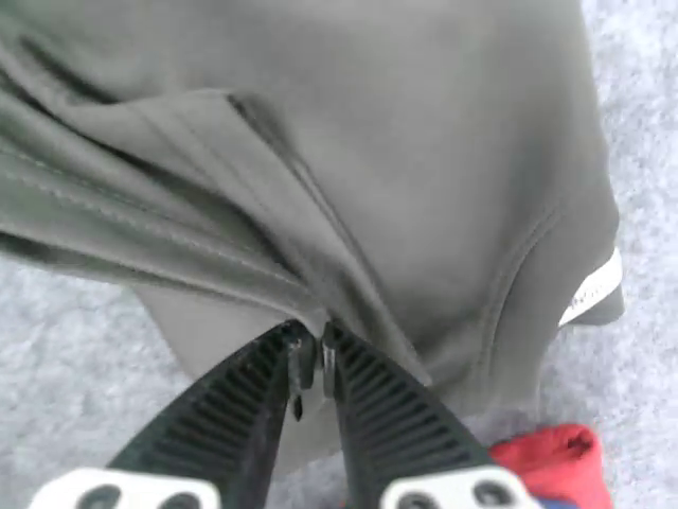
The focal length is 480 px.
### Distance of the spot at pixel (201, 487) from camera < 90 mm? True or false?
true

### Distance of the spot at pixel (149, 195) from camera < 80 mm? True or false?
false

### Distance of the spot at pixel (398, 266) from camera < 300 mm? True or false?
true

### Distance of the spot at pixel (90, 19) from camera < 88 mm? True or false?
false

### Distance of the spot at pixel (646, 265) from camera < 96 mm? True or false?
false

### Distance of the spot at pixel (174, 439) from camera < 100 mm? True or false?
true

